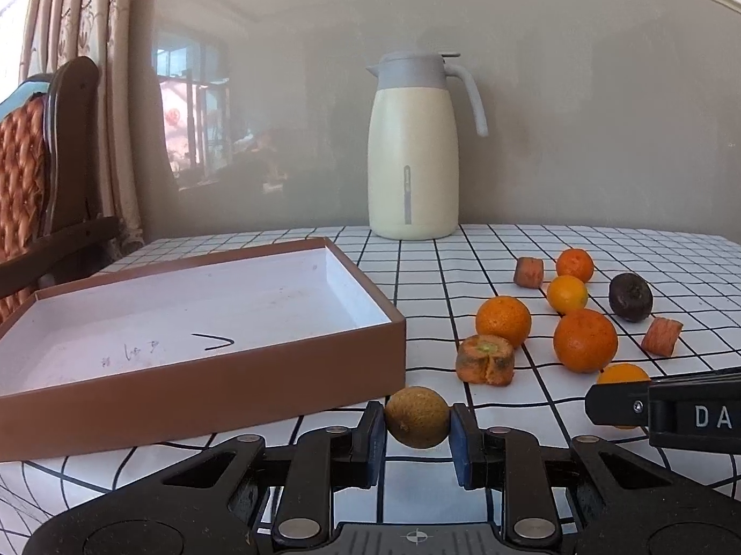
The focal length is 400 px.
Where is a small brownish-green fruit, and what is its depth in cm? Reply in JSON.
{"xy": [418, 416], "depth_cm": 13.9}
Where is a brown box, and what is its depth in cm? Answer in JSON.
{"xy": [203, 375], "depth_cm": 17.7}
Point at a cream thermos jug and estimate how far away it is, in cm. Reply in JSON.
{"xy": [412, 147], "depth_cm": 50.0}
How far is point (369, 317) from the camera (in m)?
0.274
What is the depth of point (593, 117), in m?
0.601
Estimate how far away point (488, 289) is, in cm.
38.4
